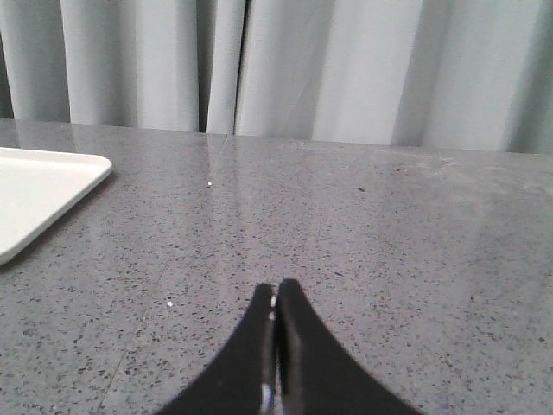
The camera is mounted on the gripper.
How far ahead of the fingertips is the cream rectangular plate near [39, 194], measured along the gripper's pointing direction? Approx. 26.2 cm.
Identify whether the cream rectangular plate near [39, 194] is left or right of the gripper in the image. Left.
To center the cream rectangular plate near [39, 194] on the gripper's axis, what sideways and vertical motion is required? Left by 21.6 cm, then down by 6.2 cm.
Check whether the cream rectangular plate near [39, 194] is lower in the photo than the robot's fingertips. No.
